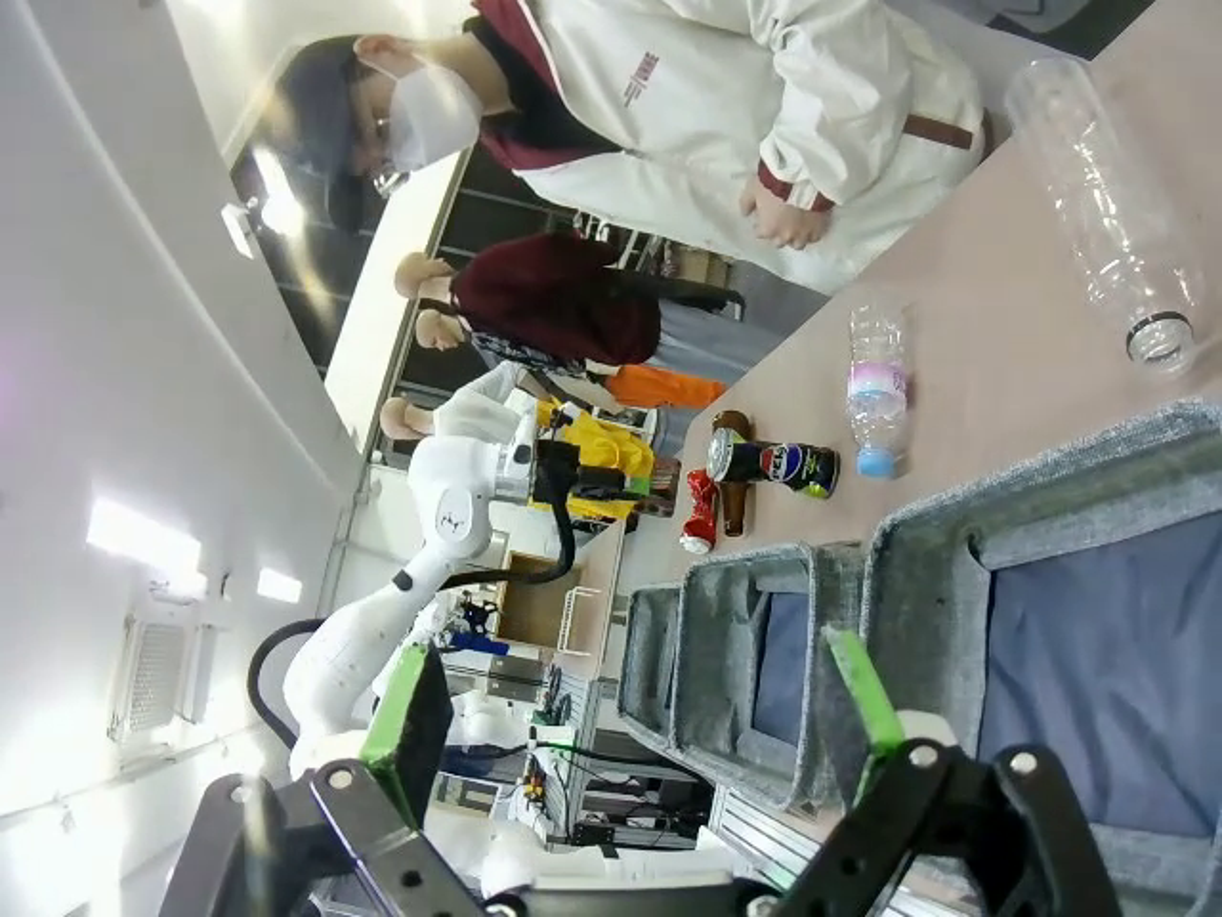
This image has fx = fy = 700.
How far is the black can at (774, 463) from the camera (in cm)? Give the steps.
True size ≈ 13.7 cm
Edges: (708, 453), (836, 474)
Apparent size = sqrt((836 - 708)^2 + (474 - 453)^2) = 130 px
Depth = focal length * true size / apparent size = 700 * 13.7 / 130 = 73.8 cm
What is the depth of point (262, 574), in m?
3.669
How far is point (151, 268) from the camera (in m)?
2.030
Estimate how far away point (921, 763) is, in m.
0.093
